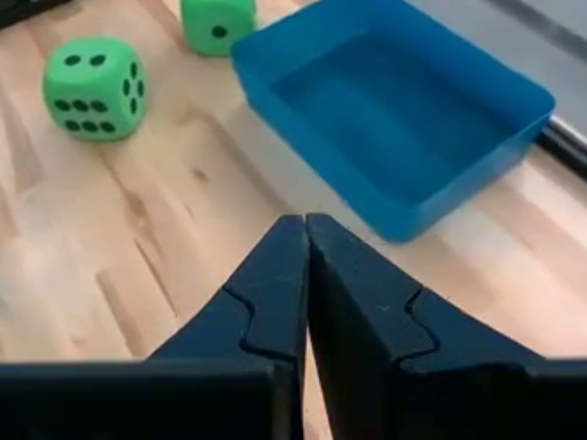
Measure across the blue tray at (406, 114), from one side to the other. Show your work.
Actual span ~ 19.4 cm
Edges: (312, 167), (449, 30)
Span in the image = sqrt((449 - 312)**2 + (167 - 30)**2) = 194 px
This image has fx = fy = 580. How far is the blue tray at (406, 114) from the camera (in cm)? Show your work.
Depth = focal length * actual span / span in the image = 580 * 19.4 / 194 = 58.0 cm
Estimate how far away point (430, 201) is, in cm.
45.1
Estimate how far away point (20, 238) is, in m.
0.53
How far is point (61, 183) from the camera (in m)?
0.57
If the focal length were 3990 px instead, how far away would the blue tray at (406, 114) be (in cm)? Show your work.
Depth = focal length * actual span / span in the image = 3990 * 19.4 / 194 = 399.0 cm
